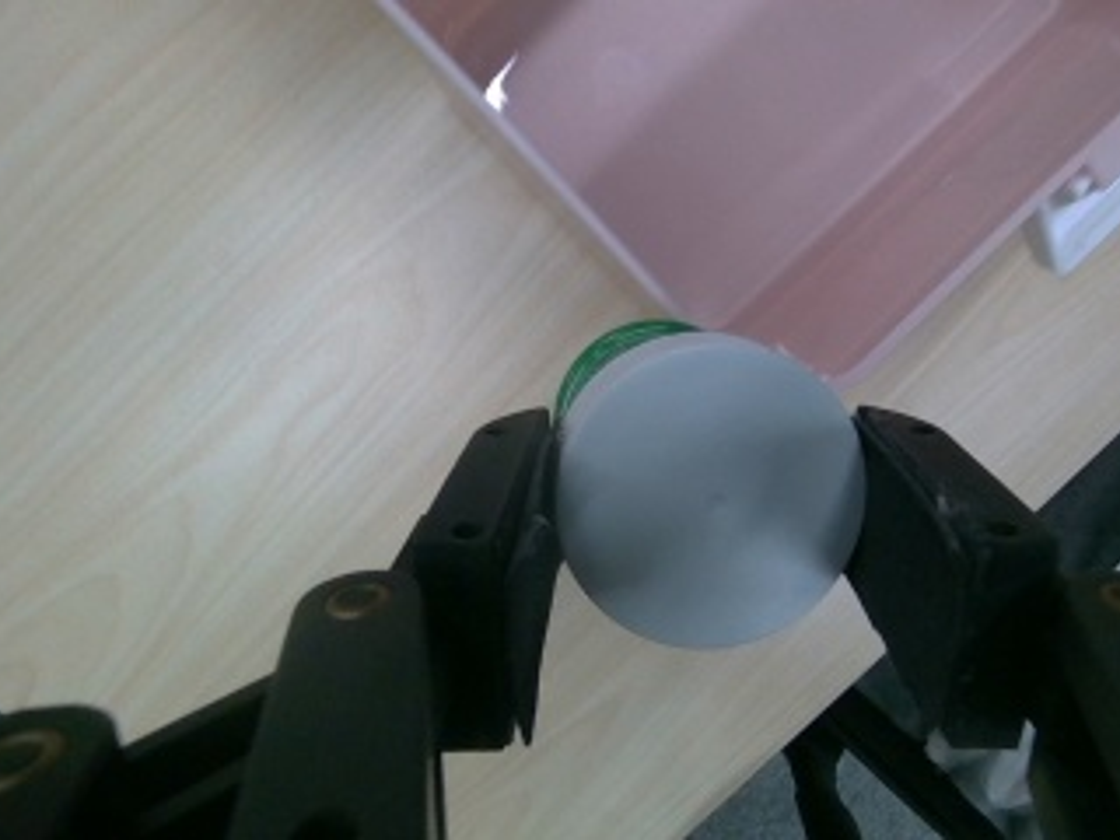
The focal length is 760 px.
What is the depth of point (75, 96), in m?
0.26
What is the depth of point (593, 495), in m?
0.09
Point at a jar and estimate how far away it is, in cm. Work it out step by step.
Location: (705, 488)
Edges: (710, 330), (710, 649)
Size in pixels = 649 − 330 = 319 px
Physical size ≈ 4.1 cm
Depth = focal length × physical size / size in pixels = 760 × 4.1 / 319 = 9.8 cm
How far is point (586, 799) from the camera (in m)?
0.33
